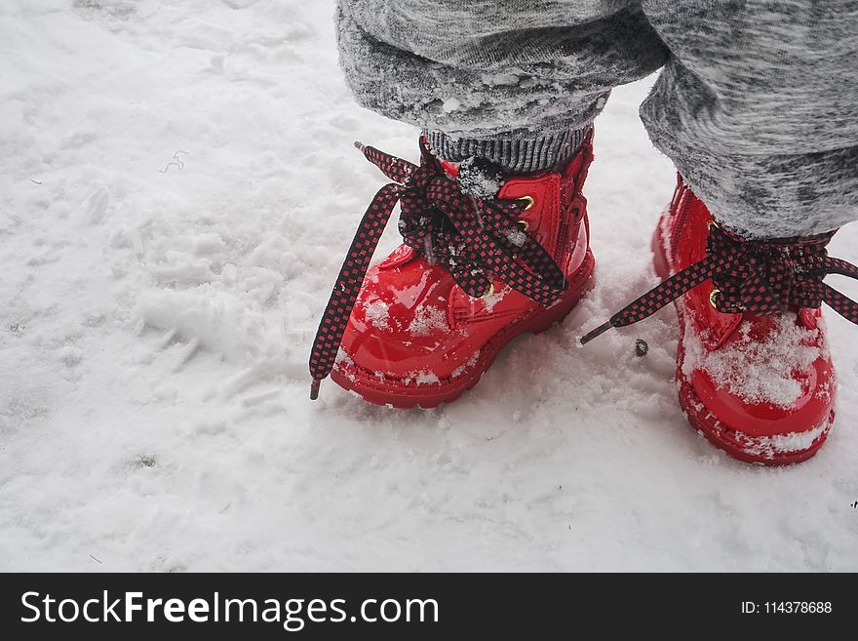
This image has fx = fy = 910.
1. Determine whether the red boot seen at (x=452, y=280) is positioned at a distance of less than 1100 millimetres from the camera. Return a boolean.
true
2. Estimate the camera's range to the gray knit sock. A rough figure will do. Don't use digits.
three hundred ninety-nine millimetres
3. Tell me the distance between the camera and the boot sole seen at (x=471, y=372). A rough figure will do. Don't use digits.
four hundred forty-eight millimetres
